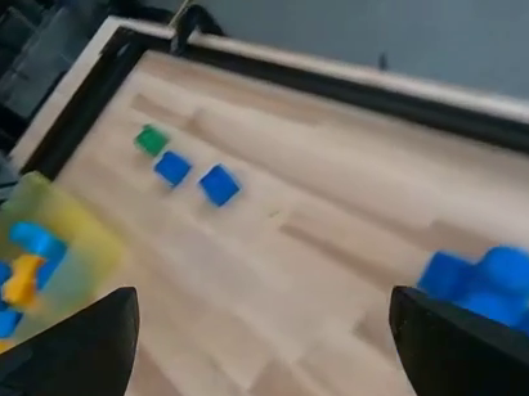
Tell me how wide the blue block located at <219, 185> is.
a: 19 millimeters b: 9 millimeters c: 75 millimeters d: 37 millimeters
d: 37 millimeters
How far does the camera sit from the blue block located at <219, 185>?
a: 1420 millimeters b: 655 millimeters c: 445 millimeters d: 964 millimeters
c: 445 millimeters
